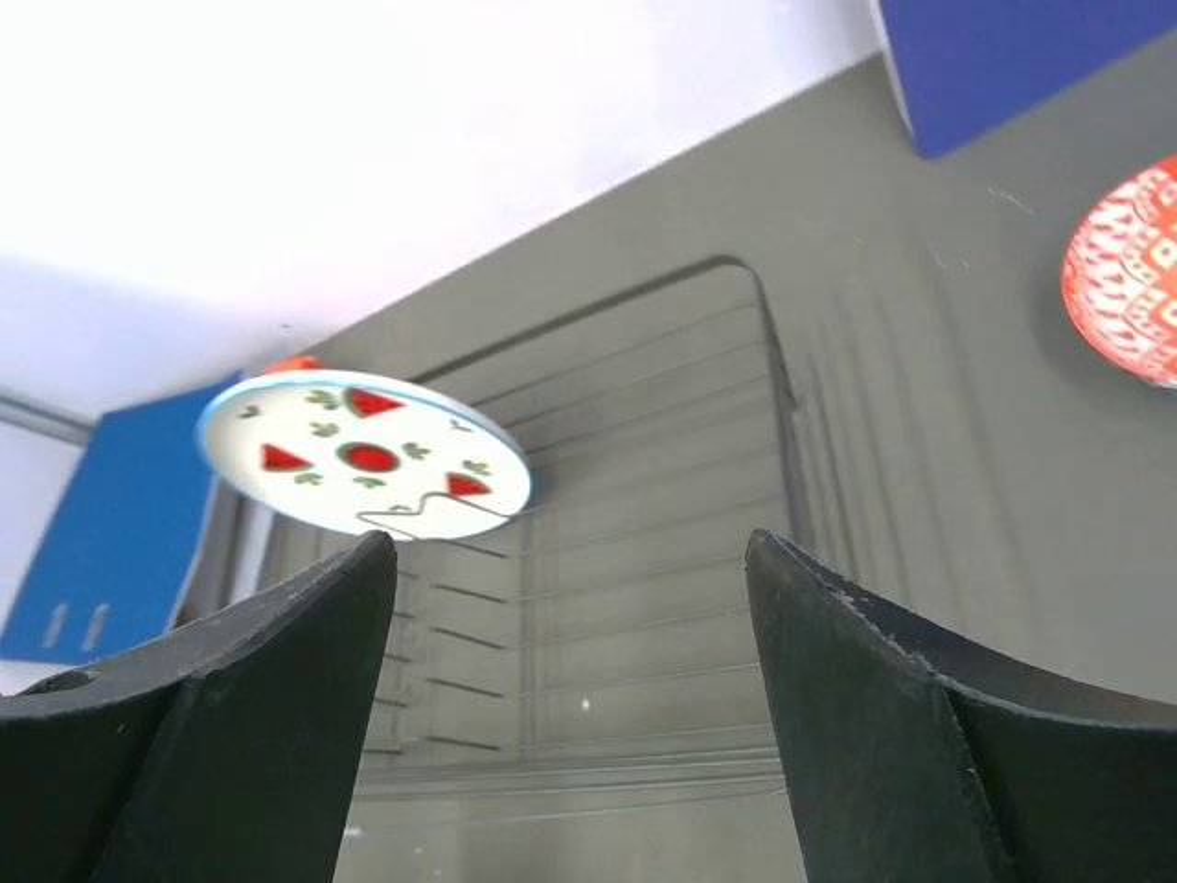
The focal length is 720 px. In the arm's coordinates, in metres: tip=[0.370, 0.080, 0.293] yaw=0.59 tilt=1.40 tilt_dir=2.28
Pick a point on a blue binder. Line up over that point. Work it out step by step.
Blue binder: pixel (975, 63)
Spot straight below the gripper: (877, 710)
Error right in the image ≈ 0.127 m
Error up in the image ≈ 0.321 m
Image right, in the arm's axes = (cos(yaw), sin(yaw)) = (cos(0.59), sin(0.59)) = (0.831, 0.556)
Image up, in the arm's axes = (-sin(yaw), cos(yaw)) = (-0.556, 0.831)
Move = error right × image right + error up × image up = 0.127 × (0.831, 0.556) + 0.321 × (-0.556, 0.831) = (-0.073, 0.337) m
Goal = tip + move = (0.370, 0.080) + (-0.073, 0.337) = (0.297, 0.417) m
Length of the move = √((-0.073)² + 0.337²) = 0.345 m
Already lined up (within 0.02 m)? 0.345 ≥ 0.02, so no
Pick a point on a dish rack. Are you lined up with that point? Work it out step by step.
Dish rack: pixel (574, 670)
Spot straight below the gripper: (877, 710)
Error right in the image ≈ -0.178 m
Error up in the image ≈ 0.038 m
Image right, in the arm's axes = (cos(yaw), sin(yaw)) = (cos(0.59), sin(0.59)) = (0.831, 0.556)
Image up, in the arm's axes = (-sin(yaw), cos(yaw)) = (-0.556, 0.831)
Move = error right × image right + error up × image up = -0.178 × (0.831, 0.556) + 0.038 × (-0.556, 0.831) = (-0.169, -0.067) m
Goal = tip + move = (0.370, 0.080) + (-0.169, -0.067) = (0.201, 0.013) m
Length of the move = √((-0.169)² + (-0.067)²) = 0.182 m
Lined up (within 0.02 m)? 0.182 ≥ 0.02, so no
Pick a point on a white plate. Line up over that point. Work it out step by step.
White plate: pixel (354, 451)
Spot straight below the gripper: (877, 710)
Error right in the image ≈ -0.264 m
Error up in the image ≈ 0.161 m
Image right, in the arm's axes = (cos(yaw), sin(yaw)) = (cos(0.59), sin(0.59)) = (0.831, 0.556)
Image up, in the arm's axes = (-sin(yaw), cos(yaw)) = (-0.556, 0.831)
Move = error right × image right + error up × image up = -0.264 × (0.831, 0.556) + 0.161 × (-0.556, 0.831) = (-0.309, -0.013) m
Goal = tip + move = (0.370, 0.080) + (-0.309, -0.013) = (0.061, 0.067) m
Length of the move = √((-0.309)² + (-0.013)²) = 0.309 m
Already lined up (within 0.02 m)? 0.309 ≥ 0.02, so no
